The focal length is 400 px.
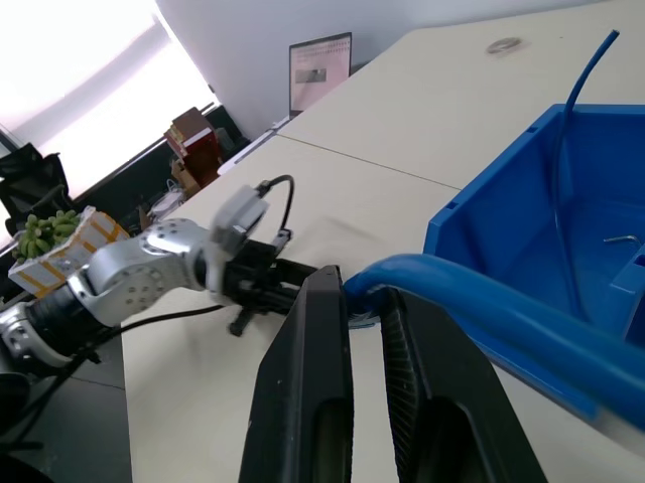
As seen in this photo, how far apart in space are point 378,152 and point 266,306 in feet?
0.907

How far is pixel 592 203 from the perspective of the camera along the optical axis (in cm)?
28.5

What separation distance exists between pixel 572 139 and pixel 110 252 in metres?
0.370

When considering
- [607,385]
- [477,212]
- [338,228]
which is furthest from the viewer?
[338,228]

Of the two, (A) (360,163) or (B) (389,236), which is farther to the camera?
(A) (360,163)

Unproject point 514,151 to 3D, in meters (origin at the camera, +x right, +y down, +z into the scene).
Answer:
(0.124, -0.057, 0.249)

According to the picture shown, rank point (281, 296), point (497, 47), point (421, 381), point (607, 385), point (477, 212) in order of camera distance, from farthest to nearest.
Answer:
point (497, 47) → point (281, 296) → point (477, 212) → point (421, 381) → point (607, 385)

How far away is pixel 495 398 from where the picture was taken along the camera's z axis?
0.201 feet

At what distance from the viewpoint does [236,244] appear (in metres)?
0.302

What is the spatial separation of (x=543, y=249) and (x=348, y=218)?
20.6 cm

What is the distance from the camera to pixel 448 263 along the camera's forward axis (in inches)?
2.46

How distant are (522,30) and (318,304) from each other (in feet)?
2.194

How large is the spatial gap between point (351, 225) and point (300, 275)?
0.107m

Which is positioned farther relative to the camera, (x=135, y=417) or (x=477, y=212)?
(x=135, y=417)

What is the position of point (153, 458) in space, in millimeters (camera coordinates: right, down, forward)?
(-135, 179, 325)

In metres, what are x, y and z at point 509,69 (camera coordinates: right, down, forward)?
(0.249, -0.223, 0.512)

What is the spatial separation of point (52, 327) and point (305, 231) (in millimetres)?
256

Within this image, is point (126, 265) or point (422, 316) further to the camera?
point (126, 265)

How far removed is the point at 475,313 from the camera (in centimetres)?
5.6

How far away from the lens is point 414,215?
1.279ft

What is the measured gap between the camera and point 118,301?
0.337 meters

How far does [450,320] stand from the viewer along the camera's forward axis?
0.242 feet

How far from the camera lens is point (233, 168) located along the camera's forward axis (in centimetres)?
73.0
